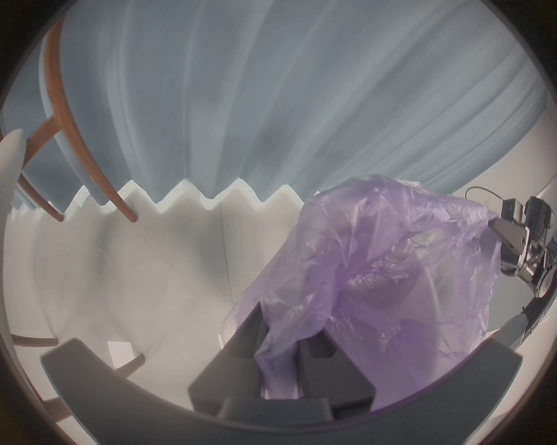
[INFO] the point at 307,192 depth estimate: 63.5 cm
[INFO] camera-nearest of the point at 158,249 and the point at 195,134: the point at 195,134
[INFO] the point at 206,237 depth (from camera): 46.4 cm
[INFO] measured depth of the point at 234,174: 49.0 cm
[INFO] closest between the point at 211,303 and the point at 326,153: the point at 211,303
